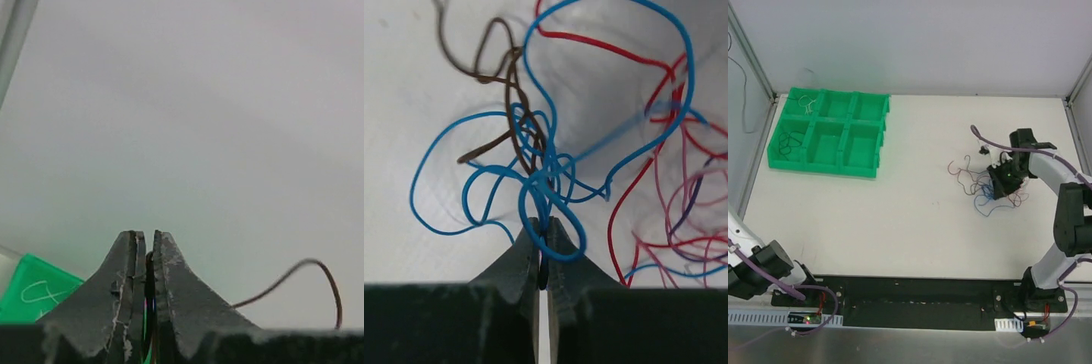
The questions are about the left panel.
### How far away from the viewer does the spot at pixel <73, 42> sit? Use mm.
about 562 mm

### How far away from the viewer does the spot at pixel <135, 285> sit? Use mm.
about 97 mm

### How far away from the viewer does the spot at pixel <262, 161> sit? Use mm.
about 649 mm

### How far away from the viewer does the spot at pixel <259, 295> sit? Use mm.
about 814 mm

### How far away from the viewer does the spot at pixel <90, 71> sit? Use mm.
about 585 mm

